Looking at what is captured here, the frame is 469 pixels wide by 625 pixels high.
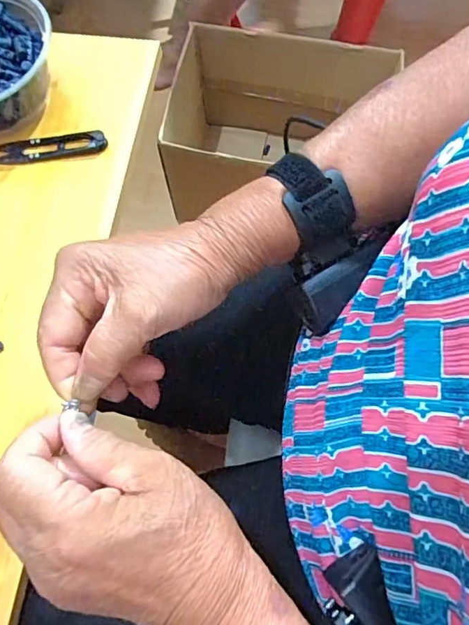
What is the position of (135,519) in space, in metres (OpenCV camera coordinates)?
(-0.042, 0.088, 0.211)

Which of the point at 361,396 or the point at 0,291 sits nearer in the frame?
the point at 361,396

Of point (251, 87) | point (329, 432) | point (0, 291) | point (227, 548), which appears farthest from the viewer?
point (251, 87)

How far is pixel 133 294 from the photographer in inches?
9.56

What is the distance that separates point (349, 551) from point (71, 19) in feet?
4.83

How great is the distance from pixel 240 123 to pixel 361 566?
91.6 cm

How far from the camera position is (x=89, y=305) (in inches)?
10.26

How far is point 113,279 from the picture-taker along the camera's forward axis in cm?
25.2

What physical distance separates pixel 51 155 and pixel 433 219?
339 millimetres

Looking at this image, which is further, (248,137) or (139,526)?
(248,137)

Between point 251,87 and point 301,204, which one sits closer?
point 301,204

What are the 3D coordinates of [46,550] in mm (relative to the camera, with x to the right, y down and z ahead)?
(-77, 98, 204)

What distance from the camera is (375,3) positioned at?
0.99 metres

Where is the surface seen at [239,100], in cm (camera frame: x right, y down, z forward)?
(1.0, -40.1, 93.8)

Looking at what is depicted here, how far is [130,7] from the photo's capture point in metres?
1.35

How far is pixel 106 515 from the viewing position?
0.21 metres

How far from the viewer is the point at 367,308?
26.2 centimetres

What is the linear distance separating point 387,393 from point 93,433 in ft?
0.47

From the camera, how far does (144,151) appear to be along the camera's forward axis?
100.1 centimetres

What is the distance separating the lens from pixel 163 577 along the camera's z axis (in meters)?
0.21

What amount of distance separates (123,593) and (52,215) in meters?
0.30

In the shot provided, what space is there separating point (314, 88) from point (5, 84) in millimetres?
607

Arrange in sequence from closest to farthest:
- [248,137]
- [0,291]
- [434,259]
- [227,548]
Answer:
[434,259], [227,548], [0,291], [248,137]
